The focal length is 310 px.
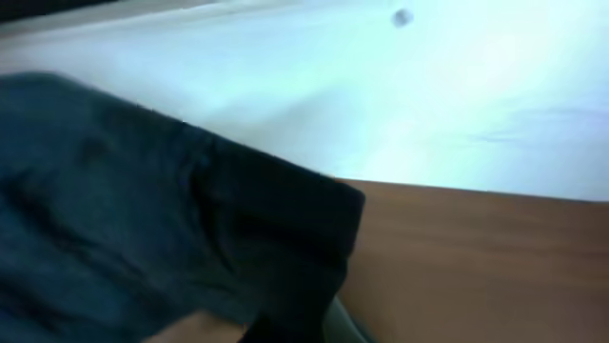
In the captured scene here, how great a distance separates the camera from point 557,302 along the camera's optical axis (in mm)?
430

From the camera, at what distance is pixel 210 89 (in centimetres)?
56.5

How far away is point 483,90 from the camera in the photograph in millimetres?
410

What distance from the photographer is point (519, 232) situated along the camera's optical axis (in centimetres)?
50.0

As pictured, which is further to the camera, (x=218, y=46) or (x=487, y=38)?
(x=218, y=46)

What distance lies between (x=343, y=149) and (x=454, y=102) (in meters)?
0.209

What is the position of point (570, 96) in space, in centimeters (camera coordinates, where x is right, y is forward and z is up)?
(33.6, 38.2, 9.2)

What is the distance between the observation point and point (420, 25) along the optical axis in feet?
1.215

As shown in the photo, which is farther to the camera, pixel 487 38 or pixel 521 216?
pixel 521 216

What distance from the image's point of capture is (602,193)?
0.483 meters

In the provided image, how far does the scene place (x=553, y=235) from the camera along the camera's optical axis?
0.485 metres

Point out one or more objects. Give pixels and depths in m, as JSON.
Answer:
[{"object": "white wall", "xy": [382, 86], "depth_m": 0.452}]

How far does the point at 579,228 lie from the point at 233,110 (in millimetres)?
614

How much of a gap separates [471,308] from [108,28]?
28.95 inches

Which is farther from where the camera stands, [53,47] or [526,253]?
[53,47]

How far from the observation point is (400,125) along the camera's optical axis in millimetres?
500

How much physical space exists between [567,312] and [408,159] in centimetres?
30.7

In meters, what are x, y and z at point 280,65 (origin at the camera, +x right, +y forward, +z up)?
(-0.033, 0.476, 0.162)
